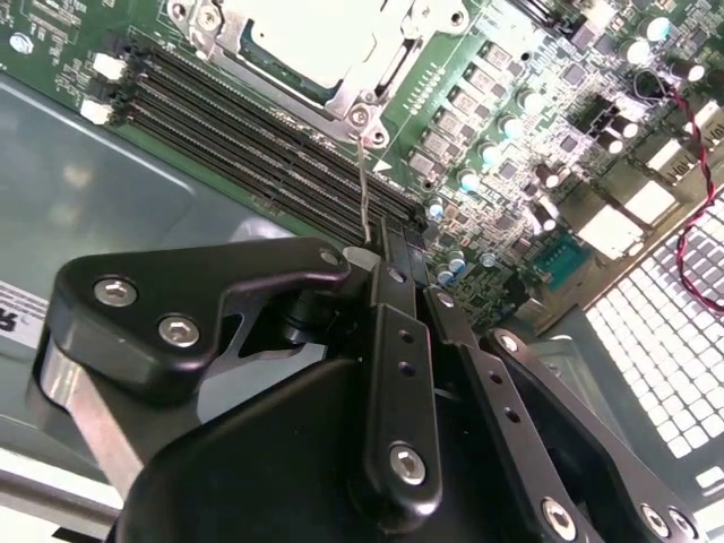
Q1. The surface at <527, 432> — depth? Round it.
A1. 0.08 m.

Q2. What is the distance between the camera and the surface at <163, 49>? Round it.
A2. 0.18 m.

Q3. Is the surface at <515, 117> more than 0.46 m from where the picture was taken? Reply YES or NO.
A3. NO.

